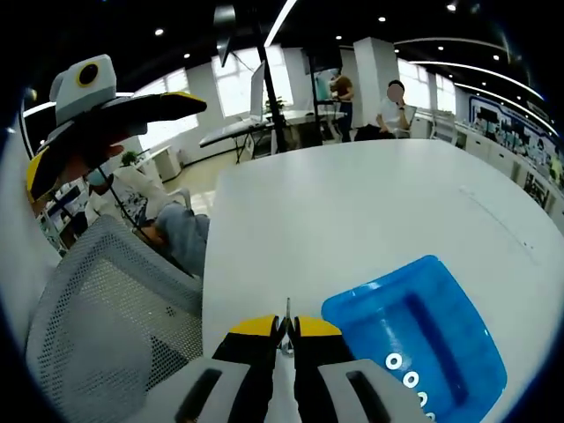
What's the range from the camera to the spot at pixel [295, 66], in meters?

Somewhere near 2.94 m.

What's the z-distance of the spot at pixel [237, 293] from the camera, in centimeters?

I'd estimate 21 cm.

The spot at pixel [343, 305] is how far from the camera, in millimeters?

Roughly 129 mm.

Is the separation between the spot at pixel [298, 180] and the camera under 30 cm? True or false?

false

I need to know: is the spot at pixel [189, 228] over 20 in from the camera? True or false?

true

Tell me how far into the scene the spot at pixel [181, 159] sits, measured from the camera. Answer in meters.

3.62 m from the camera.

